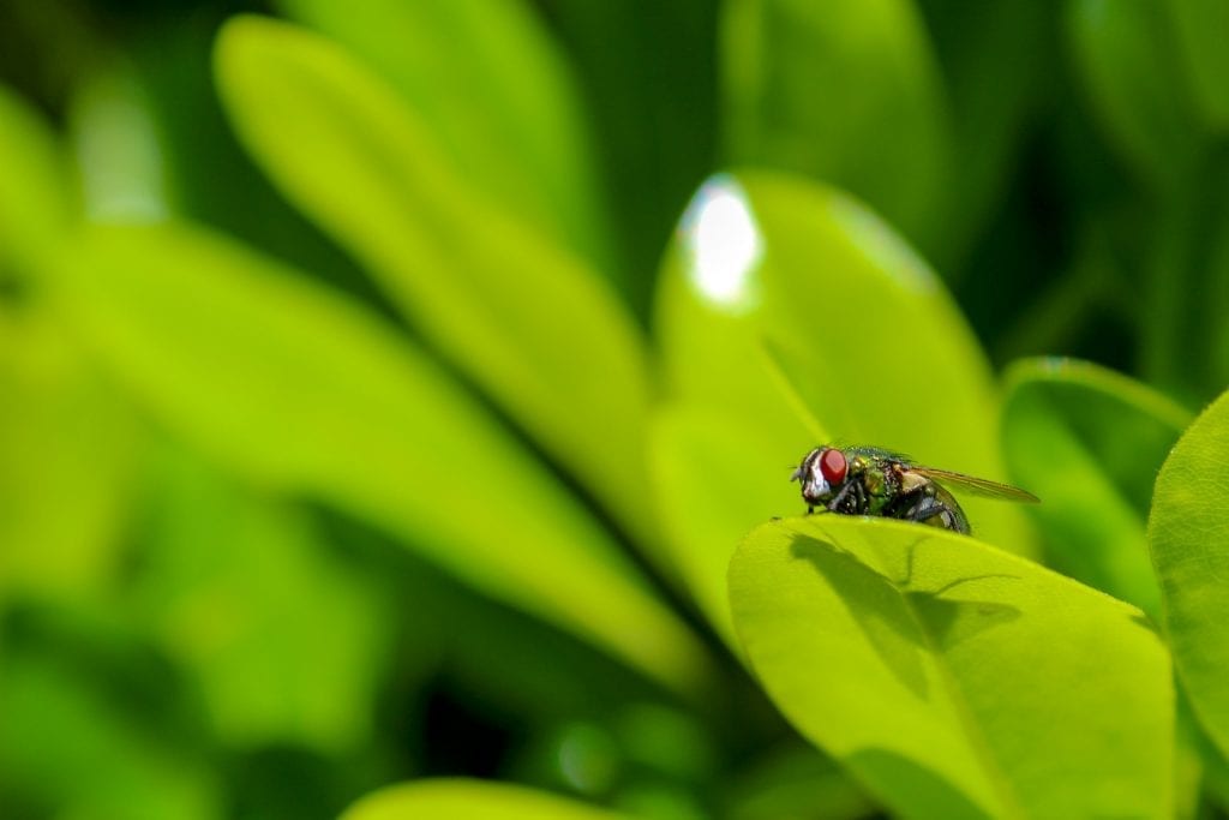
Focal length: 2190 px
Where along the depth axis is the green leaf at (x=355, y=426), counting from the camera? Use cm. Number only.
9.5
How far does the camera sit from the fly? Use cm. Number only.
8.1
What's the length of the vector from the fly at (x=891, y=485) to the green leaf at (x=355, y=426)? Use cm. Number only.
2.6
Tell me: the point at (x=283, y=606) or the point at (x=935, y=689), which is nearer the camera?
point at (x=935, y=689)
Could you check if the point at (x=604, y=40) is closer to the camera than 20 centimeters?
yes
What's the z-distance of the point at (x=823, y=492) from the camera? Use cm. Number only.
7.7
